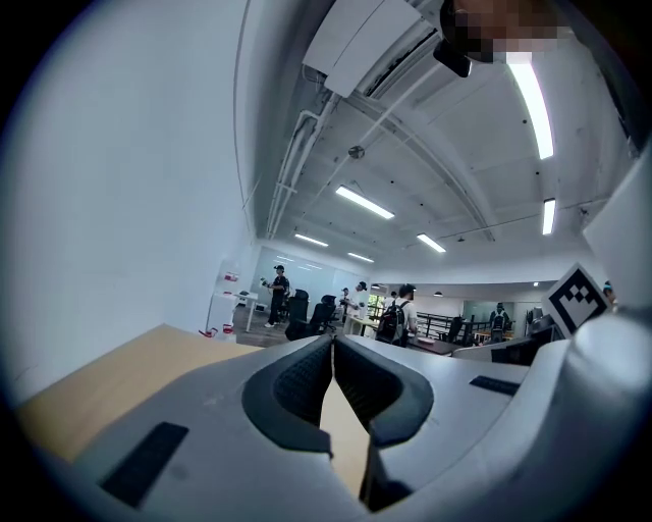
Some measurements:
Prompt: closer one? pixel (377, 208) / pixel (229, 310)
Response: That's pixel (229, 310).

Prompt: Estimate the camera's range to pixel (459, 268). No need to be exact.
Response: Around 3.7 m.

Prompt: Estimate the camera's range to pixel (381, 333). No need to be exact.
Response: Its depth is about 1.8 m.

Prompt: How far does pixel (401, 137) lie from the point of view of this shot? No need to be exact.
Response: About 1.6 m.

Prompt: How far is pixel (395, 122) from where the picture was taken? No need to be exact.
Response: Maybe 1.3 m.

